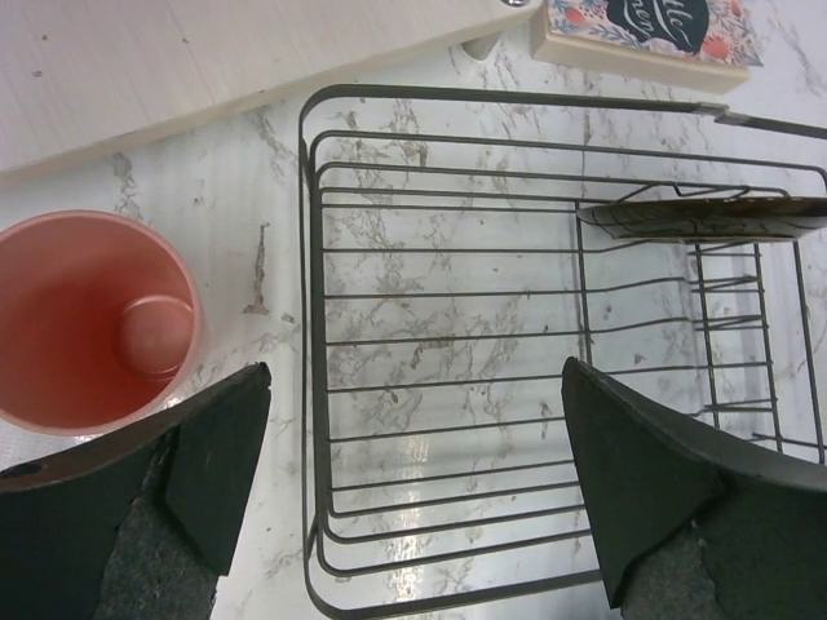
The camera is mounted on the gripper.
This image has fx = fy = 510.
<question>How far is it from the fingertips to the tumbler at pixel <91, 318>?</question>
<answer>22.3 cm.</answer>
